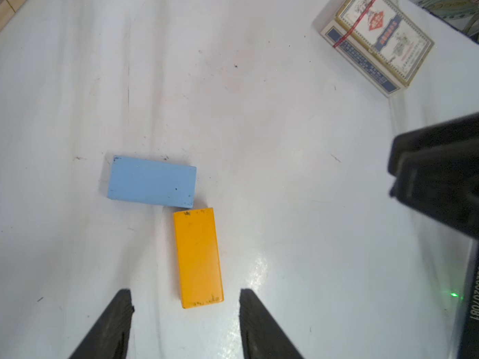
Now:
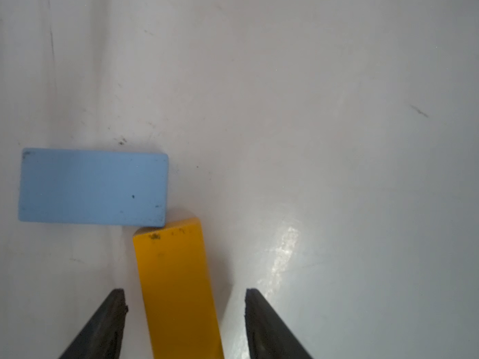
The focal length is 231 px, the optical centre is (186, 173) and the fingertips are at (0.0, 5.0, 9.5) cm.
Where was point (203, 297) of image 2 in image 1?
[213, 253]
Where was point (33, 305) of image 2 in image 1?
[101, 256]
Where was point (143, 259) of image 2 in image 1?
[179, 226]
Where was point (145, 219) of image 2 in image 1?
[182, 202]
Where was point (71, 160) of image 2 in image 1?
[140, 165]
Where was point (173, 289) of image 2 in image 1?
[196, 245]
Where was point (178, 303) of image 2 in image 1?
[199, 254]
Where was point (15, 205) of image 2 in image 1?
[96, 190]
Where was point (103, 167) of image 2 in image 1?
[158, 171]
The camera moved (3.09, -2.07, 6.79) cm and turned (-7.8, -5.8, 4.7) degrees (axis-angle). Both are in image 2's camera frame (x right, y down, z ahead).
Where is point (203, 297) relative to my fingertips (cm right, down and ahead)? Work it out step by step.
Same point in image 1: (213, 253)
Lens distortion: small
With the camera's turn undone = (213, 253) rotated by (7.8, 5.8, -4.7) degrees = (241, 217)
Parallax in y = 217 - 297 = -80 px
Pixels from centre = 217 - 173 = 44 px
Depth = (focal length × move down - pixels from centre × move ahead) / parallax = (231 × (-2.07) - 44 × 6.79) / (-80) = (-478.17 - 298.76) / (-80) = -776.93 / (-80) = 9.7 cm
Right of the camera ≈ 0.7 cm
Down from the camera ≈ 4.9 cm
From the fingertips = (right, down, depth) - fingertips = (0.7, 4.9, 9.7) - (0.0, 5.0, 9.5) = (0.7, -0.1, 0.2) cm
Would the fingertips close on that exact spot? yes
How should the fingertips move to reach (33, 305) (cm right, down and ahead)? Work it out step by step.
Same point in image 1: (101, 256)
Lens distortion: small
With the camera's turn undone = (101, 256) rotated by (7.8, 5.8, -4.7) degrees = (135, 225)
Parallax in x = 135 - 33 = 102 px
Pixels from centre = 135 - 186 = -51 px
Depth = (focal length × move right - pixels from centre × move ahead) / parallax = (231 × 3.09 - (-51) × 6.79) / 102 = (713.79 - (-346.29)) / 102 = 1060.08 / 102 = 10.4 cm
Right of the camera ≈ -6.9 cm
Down from the camera ≈ 5.6 cm
From the fingertips = (right, down, depth) - fingertips = (-6.9, 5.6, 10.4) - (0.0, 5.0, 9.5) = (-6.9, 0.6, 0.9) cm
Would the fingertips close on that exact spot? no
